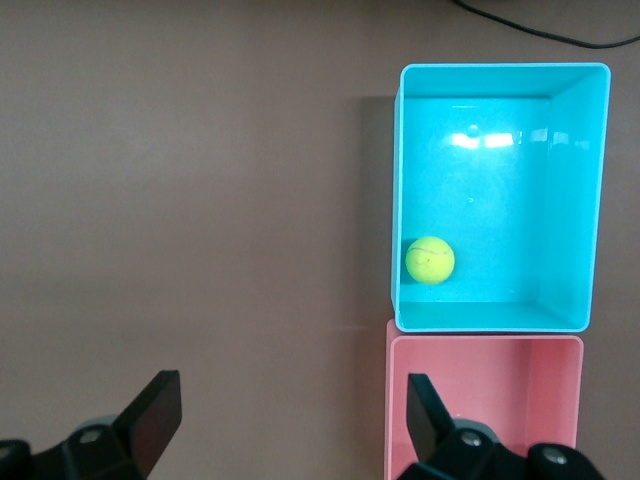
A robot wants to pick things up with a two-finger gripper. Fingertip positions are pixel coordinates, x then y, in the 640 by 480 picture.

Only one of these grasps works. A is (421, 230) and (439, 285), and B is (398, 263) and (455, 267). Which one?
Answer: A

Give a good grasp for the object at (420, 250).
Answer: [[426, 287], [427, 230]]

